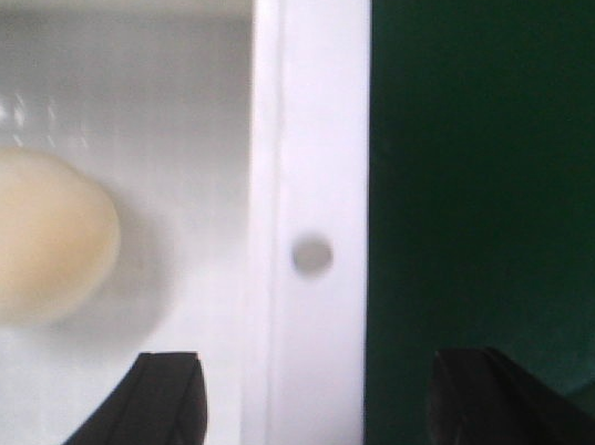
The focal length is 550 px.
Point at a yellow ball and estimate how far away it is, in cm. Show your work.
Position in the image: (28, 234)
Opposite edges: (40, 153), (40, 323)
Span in pixels = 323 − 153 = 170 px
Real span ≈ 7.7 cm
Depth = focal length × real span / span in pixels = 550 × 7.7 / 170 = 24.9 cm
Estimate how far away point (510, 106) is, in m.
0.31
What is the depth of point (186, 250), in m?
0.30
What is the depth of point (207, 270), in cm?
29.8
